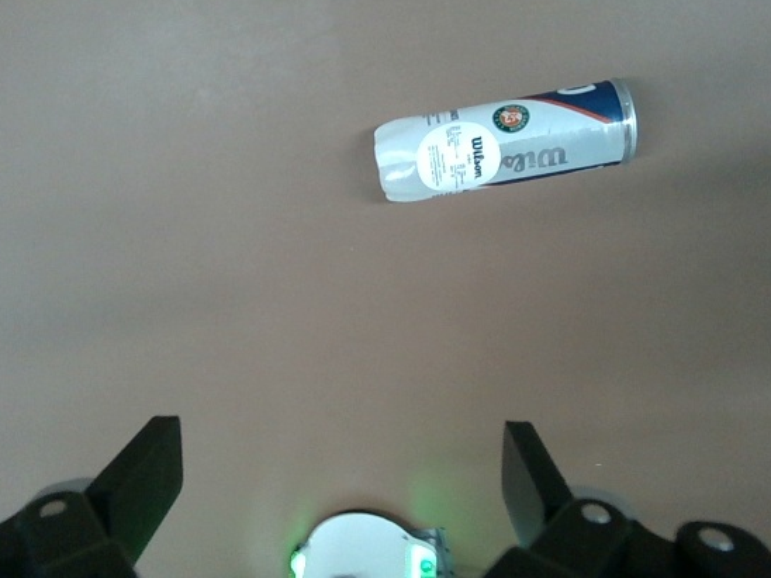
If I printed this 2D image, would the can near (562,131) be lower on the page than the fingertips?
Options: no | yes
no
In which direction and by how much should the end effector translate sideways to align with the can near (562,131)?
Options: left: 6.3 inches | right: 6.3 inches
right: 6.3 inches
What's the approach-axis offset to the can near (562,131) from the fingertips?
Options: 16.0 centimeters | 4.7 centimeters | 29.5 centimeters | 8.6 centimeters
29.5 centimeters
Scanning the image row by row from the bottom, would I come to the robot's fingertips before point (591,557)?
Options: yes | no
no
